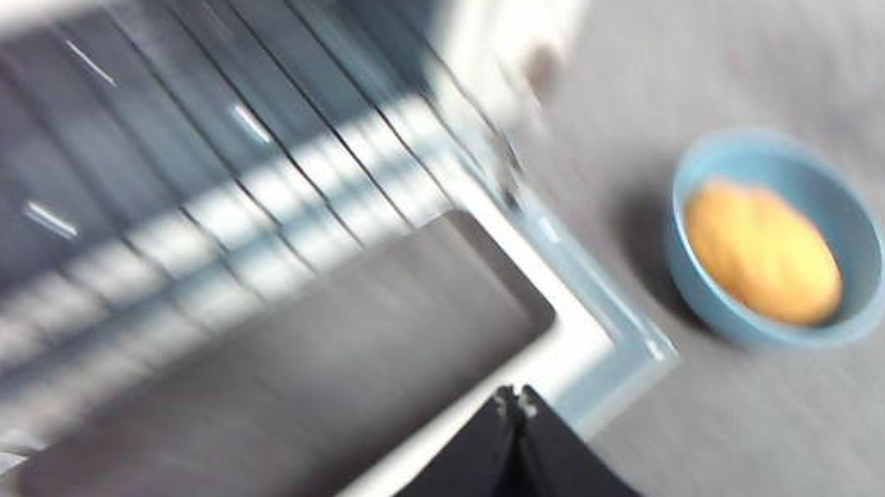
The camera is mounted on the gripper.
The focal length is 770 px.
how far left or right do the fingers have to go to be in line with the bowl at (742, 155)
A: left 5.0 inches
B: right 5.0 inches
B
How far forward until the jaws are level with the bowl at (742, 155)?
A: 6.9 inches
B: 3.7 inches
C: 12.8 inches
D: 23.8 inches
C
